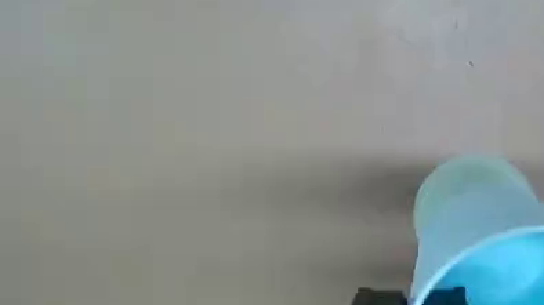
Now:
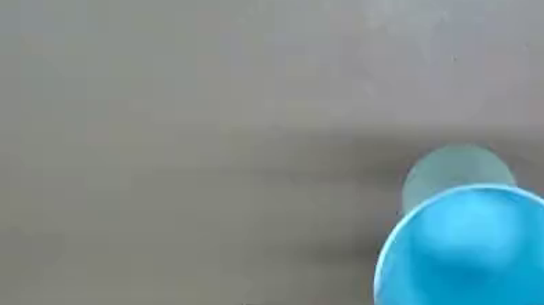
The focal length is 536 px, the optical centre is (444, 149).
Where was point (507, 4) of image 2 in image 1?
[525, 14]
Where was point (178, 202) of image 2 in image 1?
[176, 226]
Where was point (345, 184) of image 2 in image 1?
[354, 205]
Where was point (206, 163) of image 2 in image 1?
[206, 184]
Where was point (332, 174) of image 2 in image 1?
[340, 195]
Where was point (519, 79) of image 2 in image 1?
[539, 92]
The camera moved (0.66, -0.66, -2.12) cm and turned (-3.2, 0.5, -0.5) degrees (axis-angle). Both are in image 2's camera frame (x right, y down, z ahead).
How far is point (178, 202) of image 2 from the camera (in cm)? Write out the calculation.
Match in image 1: (176, 226)
Lens distortion: small
Corrected for the turn = (176, 226) rotated by (3.2, -0.5, 0.5) degrees = (171, 194)
Disparity in y = 194 − 202 = -8 px, too small to triangulate
Estimated depth ≈ 33.9 cm
